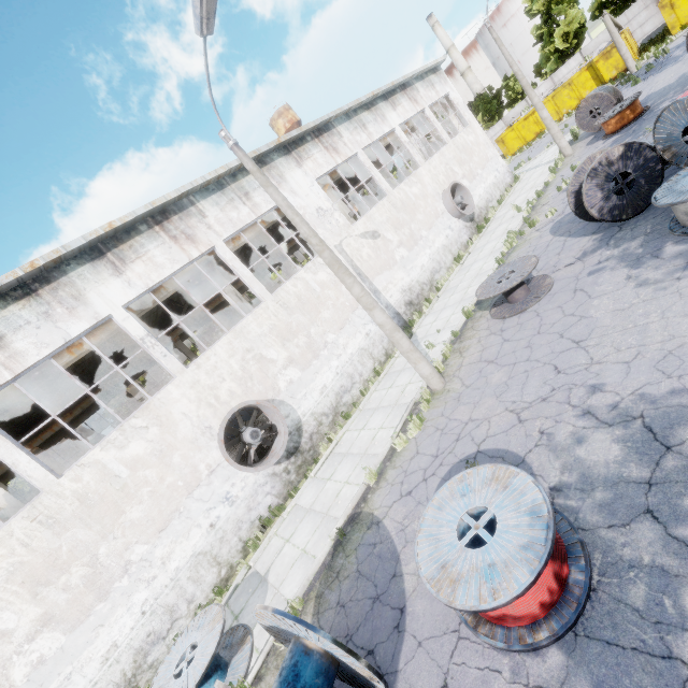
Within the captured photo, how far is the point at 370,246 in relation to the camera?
16422 millimetres

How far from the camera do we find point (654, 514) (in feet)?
13.9

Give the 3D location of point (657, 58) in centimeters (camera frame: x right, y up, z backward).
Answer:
(2205, 2008, -2420)

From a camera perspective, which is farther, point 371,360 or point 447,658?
point 371,360

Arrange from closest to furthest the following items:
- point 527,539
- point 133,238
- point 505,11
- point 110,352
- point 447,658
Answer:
point 527,539, point 447,658, point 133,238, point 110,352, point 505,11

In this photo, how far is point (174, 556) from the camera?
376 inches

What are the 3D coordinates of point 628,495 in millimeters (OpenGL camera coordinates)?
(3810, -2024, -4609)

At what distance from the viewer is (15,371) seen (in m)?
8.75

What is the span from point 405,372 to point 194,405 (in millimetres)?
7359

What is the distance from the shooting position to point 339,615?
6.40m

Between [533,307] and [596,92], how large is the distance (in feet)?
58.9

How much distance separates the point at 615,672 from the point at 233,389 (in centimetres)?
1041

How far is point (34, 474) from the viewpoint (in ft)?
27.8

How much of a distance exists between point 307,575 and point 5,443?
7921 mm

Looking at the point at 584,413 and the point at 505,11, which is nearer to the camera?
the point at 584,413

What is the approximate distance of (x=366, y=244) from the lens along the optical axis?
642 inches

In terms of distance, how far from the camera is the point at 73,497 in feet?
28.7

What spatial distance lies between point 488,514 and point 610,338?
4771 mm

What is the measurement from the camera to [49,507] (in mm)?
8477

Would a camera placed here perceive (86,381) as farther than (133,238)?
Yes

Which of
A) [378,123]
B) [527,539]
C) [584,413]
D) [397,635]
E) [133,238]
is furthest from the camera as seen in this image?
[378,123]

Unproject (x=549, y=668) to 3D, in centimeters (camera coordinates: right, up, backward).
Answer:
(229, -361, -383)

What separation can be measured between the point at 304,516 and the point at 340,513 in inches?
64.4
